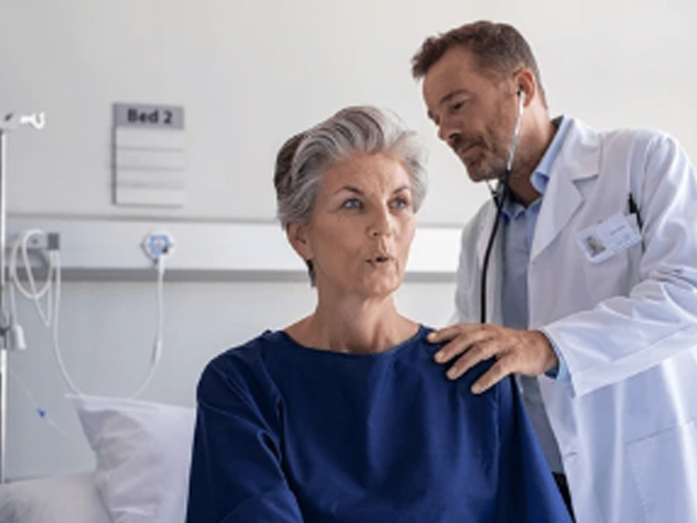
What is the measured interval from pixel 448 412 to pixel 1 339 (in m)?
1.18

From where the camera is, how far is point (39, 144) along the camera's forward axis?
264cm

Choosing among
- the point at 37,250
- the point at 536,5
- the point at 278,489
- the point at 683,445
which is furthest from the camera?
the point at 536,5

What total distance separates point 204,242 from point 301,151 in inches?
43.6

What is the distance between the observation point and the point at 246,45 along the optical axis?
2.84m

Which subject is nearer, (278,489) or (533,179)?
(278,489)

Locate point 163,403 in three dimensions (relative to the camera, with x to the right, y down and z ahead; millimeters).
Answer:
(-426, 329, 2667)

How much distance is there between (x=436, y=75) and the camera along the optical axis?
209cm

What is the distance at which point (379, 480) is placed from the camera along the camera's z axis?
4.99 ft

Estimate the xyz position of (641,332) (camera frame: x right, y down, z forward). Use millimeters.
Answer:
(461, 112, 1798)

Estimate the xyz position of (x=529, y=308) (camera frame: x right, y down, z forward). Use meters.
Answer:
(0.33, 0.08, 2.06)

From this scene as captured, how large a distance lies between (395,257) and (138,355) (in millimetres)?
1264

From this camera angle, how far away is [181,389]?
9.08 ft

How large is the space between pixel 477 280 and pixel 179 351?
878 millimetres

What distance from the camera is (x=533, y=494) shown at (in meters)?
1.55

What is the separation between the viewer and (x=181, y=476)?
217 centimetres

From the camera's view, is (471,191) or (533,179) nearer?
(533,179)

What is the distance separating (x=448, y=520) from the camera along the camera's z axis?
150cm

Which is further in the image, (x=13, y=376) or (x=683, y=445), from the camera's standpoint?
(x=13, y=376)

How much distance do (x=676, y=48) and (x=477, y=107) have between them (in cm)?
145

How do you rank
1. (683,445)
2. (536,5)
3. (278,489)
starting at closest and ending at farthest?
(278,489), (683,445), (536,5)

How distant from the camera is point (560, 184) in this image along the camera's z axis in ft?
6.73

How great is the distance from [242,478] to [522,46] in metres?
1.01
